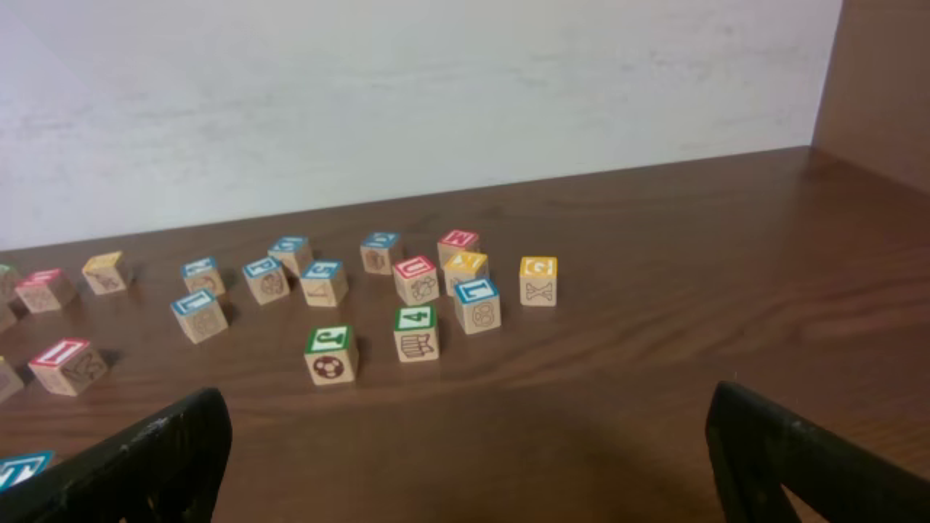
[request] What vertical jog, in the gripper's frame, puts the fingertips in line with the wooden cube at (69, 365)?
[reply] 0.145 metres down
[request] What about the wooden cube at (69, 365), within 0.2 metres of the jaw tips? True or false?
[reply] false
